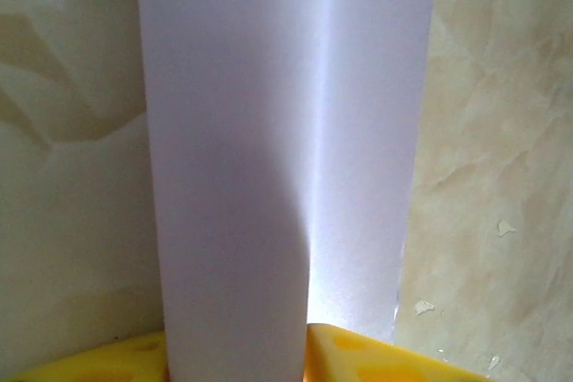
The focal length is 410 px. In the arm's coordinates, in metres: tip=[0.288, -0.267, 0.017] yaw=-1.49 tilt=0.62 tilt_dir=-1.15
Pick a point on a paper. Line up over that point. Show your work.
Paper: at (279, 128)
Where the gripper would land: (244, 342)
Gap right in the image ~ -0.008 m (measured parallel to the ground, though from here the point appears right of the landing spot)
Gap up in the image ~ 0.052 m
Image right, in the arm's axes = (cos(yaw), sin(yaw)) = (cos(-1.49), sin(-1.49)) = (0.081, -0.997)
Image up, in the arm's axes = (-sin(yaw), cos(yaw)) = (0.997, 0.081)
Move = gap right * image right + gap up * image up = -0.008 * (0.081, -0.997) + 0.052 * (0.997, 0.081) = (0.051, 0.012) m
New position = tip + move = (0.288, -0.267) + (0.051, 0.012) = (0.339, -0.255) m
Length of the move = sqrt(0.051**2 + 0.012**2) = 0.052 m
Already lined up (within 0.02 m)? 0.052 >= 0.02, so no
